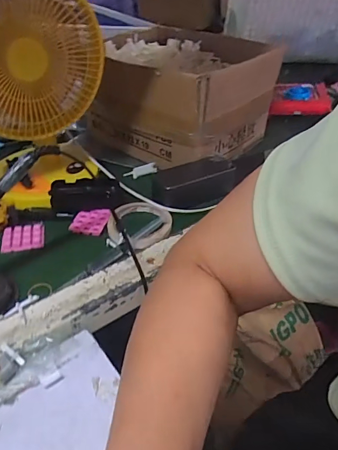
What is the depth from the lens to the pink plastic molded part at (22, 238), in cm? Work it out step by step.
Edges: (1, 240), (44, 235)
Actual size parallel to the image plane ≈ 6.4 cm
Size in pixels = √((44 − 1)² + (240 − 235)²) = 43 px
Focal length ≈ 380 px
Distance from the camera = focal length × actual size / size in pixels = 380 × 6.4 / 43 = 56.6 cm
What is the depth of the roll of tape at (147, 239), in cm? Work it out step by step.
Edges: (106, 225), (171, 225)
Actual size parallel to the image plane ≈ 9.7 cm
Size in pixels = 171 − 106 = 65 px
Distance from the camera = focal length × actual size / size in pixels = 380 × 9.7 / 65 = 56.7 cm
